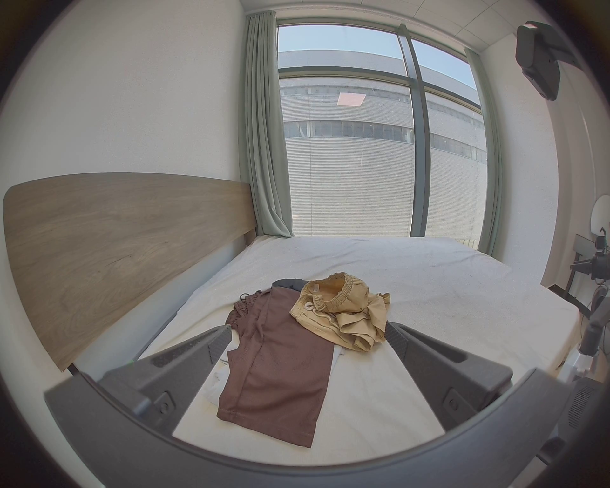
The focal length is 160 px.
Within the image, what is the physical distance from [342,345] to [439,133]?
202.7 cm

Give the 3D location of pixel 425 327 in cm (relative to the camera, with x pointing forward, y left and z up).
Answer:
(40.2, -37.6, -25.9)

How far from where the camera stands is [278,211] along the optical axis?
1.372 m

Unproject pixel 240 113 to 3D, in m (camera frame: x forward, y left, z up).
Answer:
(1.132, 0.555, 1.128)

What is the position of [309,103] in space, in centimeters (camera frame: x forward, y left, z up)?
(124.0, -4.4, 130.5)

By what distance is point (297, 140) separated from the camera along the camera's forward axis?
134.8cm

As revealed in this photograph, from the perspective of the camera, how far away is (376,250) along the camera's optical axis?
108.4cm

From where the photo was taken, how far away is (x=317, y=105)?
124.7 centimetres

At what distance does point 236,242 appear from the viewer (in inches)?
45.88

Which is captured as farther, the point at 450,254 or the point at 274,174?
the point at 274,174

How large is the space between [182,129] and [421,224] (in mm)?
1951

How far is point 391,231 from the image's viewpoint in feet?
5.174

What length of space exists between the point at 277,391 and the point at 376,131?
1.877m

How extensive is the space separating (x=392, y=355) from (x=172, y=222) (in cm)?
83.7

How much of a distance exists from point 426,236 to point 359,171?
3.130 ft

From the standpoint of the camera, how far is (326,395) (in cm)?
26.0

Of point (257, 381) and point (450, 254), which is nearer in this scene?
point (257, 381)

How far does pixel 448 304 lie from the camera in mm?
472

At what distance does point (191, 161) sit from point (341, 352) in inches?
38.58

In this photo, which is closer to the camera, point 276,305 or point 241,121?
point 276,305

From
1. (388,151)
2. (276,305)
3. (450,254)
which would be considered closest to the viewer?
(276,305)

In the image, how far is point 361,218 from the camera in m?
1.549

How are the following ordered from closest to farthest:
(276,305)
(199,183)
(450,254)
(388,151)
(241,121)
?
(276,305)
(199,183)
(450,254)
(241,121)
(388,151)
